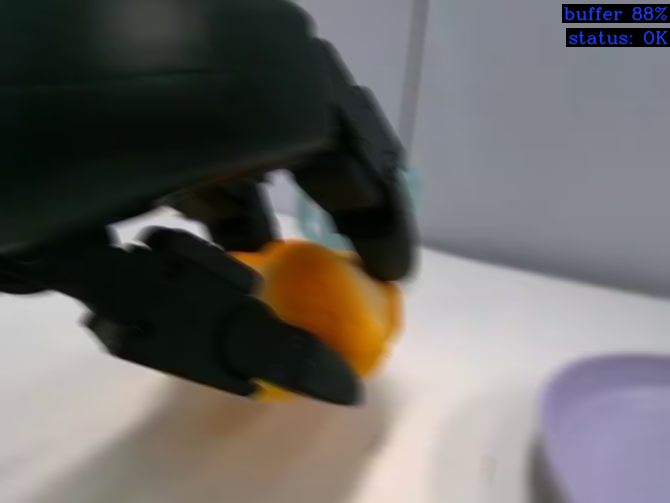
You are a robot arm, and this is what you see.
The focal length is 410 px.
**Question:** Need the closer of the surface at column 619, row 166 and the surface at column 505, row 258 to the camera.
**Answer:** surface at column 619, row 166

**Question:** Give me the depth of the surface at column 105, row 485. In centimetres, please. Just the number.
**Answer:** 14.8

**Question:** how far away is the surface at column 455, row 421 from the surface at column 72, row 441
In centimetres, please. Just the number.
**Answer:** 16.8

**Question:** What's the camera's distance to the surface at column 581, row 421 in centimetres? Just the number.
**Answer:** 18.1

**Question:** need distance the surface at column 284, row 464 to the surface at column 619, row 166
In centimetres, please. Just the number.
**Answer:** 37.1

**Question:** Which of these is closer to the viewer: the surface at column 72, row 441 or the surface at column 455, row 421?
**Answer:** surface at column 72, row 441

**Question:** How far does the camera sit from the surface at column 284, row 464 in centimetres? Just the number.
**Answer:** 16.4

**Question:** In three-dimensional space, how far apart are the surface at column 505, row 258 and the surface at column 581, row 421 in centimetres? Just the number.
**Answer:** 26.6

